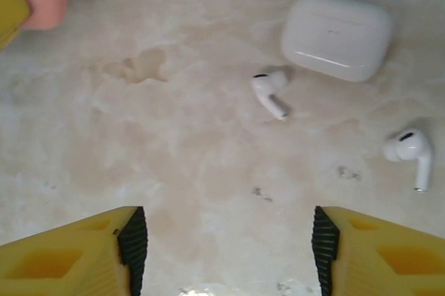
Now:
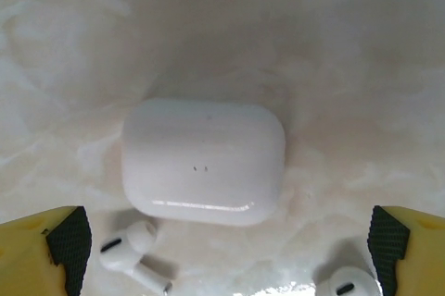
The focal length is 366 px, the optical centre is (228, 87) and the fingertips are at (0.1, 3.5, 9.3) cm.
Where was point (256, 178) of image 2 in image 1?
[366, 47]
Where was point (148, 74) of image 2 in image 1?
out of view
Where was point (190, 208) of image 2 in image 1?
[318, 60]
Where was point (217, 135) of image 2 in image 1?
[349, 16]
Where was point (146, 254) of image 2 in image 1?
[276, 95]
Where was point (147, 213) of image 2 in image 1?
[290, 58]
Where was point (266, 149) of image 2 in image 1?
[379, 33]
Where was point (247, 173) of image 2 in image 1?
[362, 43]
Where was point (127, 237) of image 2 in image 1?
[270, 75]
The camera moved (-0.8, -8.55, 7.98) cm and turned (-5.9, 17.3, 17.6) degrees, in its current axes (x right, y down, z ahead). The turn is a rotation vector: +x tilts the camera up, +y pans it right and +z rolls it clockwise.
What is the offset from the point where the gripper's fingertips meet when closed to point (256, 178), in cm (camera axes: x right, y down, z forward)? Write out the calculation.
Match in image 1: (366, 47)
Lens distortion: small
Corrected for the turn = (366, 47) rotated by (5.9, -17.3, -17.6) degrees = (229, -10)
Disparity in y = -10 - 178 = -188 px
Pixels from centre = -10 - 87 = -97 px
Depth = (focal length * move down - pixels from centre * move ahead) / disparity = (366 * (-8.55) - (-97) * 7.98) / (-188) = (-3129.3 - (-774.06)) / (-188) = -2355.24 / (-188) = 12.5 cm
Right of the camera = (x - centre x) * depth / focal length = (256 - 228) * 12.5 / 366 = 1.0 cm
Down from the camera = (y - centre y) * depth / focal length = (178 - 87) * 12.5 / 366 = 3.1 cm
From the fingertips = (right, down, depth) - fingertips = (1.0, 3.1, 12.5) - (0.1, 3.5, 9.3) = (0.9, -0.4, 3.2) cm
Would closing now pinch that exact spot? no
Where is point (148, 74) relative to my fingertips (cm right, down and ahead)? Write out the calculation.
Match in image 1: out of view, so can't triangulate
Estimated depth ≈ 14.8 cm
Right of the camera = (x - centre x) * depth / focal length = (148 - 228) * 14.8 / 366 = -3.2 cm
Down from the camera = (y - centre y) * depth / focal length = (74 - 87) * 14.8 / 366 = -0.5 cm
From the fingertips = (right, down, depth) - fingertips = (-3.2, -0.5, 14.8) - (0.1, 3.5, 9.3) = (-3.3, -4.0, 5.5) cm
Would closing now pinch that exact spot? no
